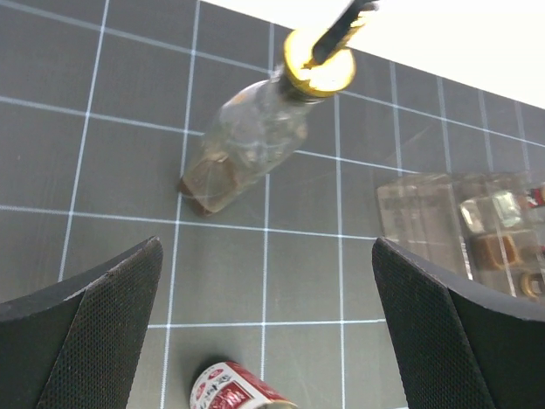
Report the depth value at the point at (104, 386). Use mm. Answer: 98 mm
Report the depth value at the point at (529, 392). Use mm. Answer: 64 mm
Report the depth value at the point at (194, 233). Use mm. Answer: 381 mm
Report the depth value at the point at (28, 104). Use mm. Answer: 346 mm
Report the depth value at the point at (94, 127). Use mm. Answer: 365 mm
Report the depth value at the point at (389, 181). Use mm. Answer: 504 mm
